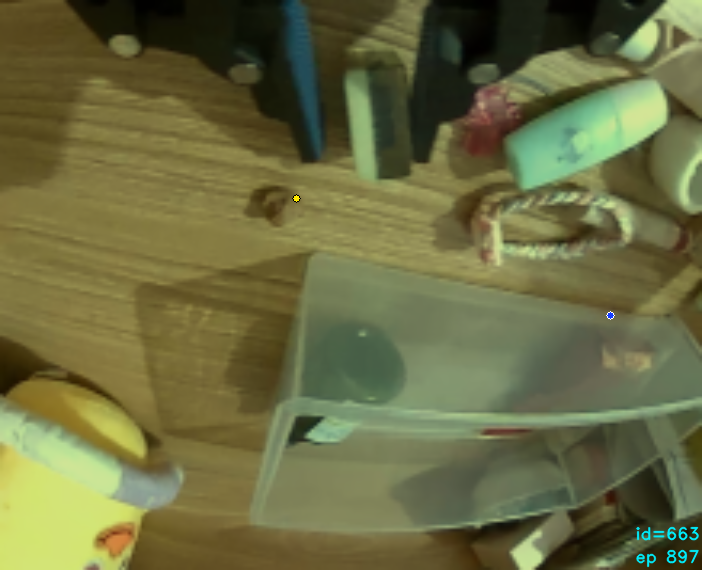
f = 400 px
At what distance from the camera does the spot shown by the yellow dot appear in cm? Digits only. 14.2
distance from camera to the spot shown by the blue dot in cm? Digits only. 19.5
